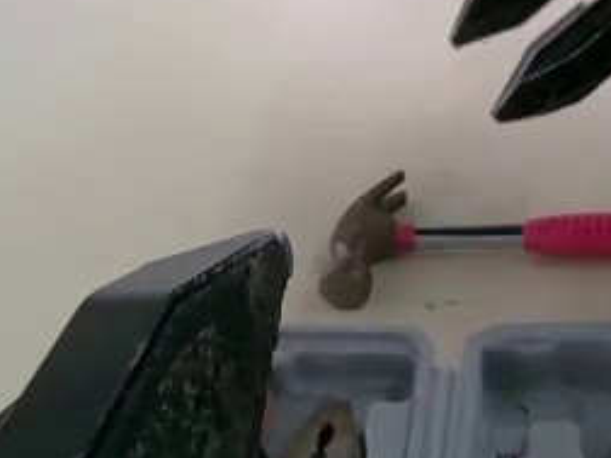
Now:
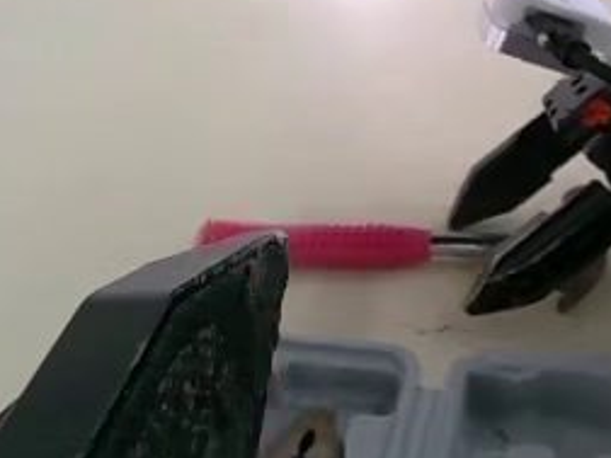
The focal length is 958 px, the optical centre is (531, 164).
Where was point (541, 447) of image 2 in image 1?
[566, 422]
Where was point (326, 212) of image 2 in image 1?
[318, 187]
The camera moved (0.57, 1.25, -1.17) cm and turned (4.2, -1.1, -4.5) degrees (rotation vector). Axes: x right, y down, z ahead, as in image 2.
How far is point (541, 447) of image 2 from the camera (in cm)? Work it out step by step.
In image 1: (566, 422)
Lens distortion: small
With the camera's turn undone = (566, 422) rotated by (-4.2, 1.1, 4.5) degrees = (562, 502)
Parallax in y = 502 - 447 = 55 px
Pixels from centre = 502 - 164 = 338 px
Depth = (focal length × move down - pixels from centre × move ahead) / parallax = (958 × 1.25 - 338 × (-1.17)) / 55 = (1197.5 - (-395.46)) / 55 = 1592.96 / 55 = 29.0 cm
